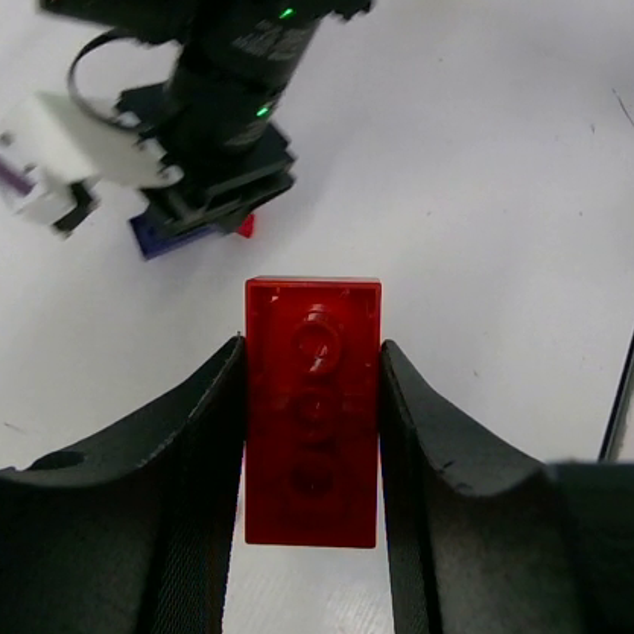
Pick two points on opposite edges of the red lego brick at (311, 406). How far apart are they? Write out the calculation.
Actual size ≈ 6.3 cm
Endpoints: (309, 544), (314, 280)
Size in the image = √((314 - 309)² + (544 - 280)²) = 264 px
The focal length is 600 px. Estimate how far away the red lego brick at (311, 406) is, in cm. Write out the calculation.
Distance from the camera = focal length × actual size / size in the image = 600 × 6.3 / 264 = 14.3 cm
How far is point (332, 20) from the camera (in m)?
0.55
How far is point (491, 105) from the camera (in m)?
0.55
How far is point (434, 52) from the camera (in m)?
0.56
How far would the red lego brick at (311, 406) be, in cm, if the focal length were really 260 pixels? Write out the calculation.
Distance from the camera = focal length × actual size / size in the image = 260 × 6.3 / 264 = 6.2 cm
